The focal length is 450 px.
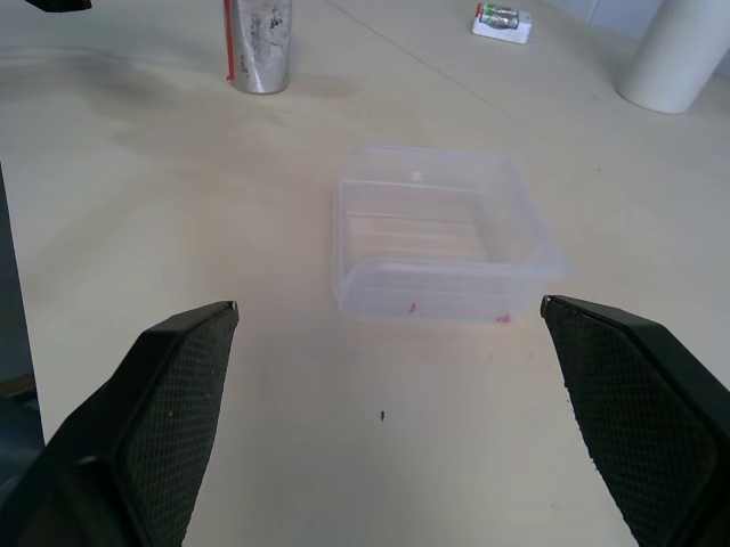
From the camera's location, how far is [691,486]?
0.059 m

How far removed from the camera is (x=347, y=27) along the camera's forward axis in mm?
557

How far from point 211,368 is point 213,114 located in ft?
1.102

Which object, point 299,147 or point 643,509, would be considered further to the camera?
point 299,147

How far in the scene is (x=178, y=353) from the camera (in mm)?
72

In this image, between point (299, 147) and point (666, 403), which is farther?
point (299, 147)

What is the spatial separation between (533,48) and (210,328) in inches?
25.56

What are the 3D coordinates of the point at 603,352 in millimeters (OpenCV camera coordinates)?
(44, 15, 79)

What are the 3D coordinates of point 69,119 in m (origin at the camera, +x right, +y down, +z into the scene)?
(-0.221, -0.118, 0.346)

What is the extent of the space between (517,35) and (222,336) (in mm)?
641

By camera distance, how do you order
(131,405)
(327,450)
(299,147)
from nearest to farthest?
(131,405), (327,450), (299,147)

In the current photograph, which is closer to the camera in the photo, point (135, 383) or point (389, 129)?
point (135, 383)

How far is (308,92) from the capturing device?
0.418 meters

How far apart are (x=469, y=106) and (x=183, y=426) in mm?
436

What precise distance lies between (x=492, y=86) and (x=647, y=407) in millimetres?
483

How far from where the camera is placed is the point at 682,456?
6.1cm

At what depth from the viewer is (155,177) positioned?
0.307 metres

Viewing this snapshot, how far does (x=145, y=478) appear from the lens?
0.060m

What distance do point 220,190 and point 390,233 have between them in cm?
11.8

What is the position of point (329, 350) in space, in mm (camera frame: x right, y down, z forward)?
(-13, 39, 221)

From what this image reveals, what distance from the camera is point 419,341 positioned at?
23.0 cm

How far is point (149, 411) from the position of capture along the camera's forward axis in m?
0.061

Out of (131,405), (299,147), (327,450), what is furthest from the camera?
(299,147)
